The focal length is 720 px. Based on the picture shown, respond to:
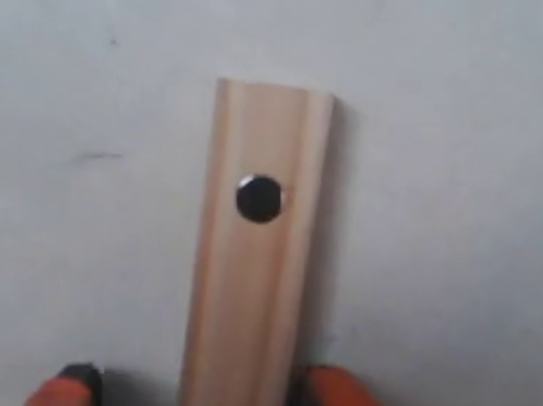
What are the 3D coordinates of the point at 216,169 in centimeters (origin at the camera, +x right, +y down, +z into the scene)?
(-0.8, -0.5, 11.0)

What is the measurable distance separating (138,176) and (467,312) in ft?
0.194

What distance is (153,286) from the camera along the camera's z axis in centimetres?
12.0

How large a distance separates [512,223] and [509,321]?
1.7 centimetres

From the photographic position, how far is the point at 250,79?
0.115 meters

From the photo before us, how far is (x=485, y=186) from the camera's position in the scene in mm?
120

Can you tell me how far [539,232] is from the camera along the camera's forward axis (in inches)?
4.78

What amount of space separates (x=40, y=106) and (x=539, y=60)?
79mm

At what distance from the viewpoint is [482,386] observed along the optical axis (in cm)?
12.6

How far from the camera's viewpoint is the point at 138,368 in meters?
0.123

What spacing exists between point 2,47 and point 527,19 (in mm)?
82

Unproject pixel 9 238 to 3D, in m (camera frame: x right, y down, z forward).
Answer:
(-0.044, 0.006, 0.119)

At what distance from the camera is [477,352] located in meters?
0.125

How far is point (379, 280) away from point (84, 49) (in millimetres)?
61

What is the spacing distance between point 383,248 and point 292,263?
0.064 feet

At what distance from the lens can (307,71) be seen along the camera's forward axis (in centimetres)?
11.6

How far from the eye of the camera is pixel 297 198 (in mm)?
109

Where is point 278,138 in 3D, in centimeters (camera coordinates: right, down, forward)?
(0.1, -1.0, 10.8)
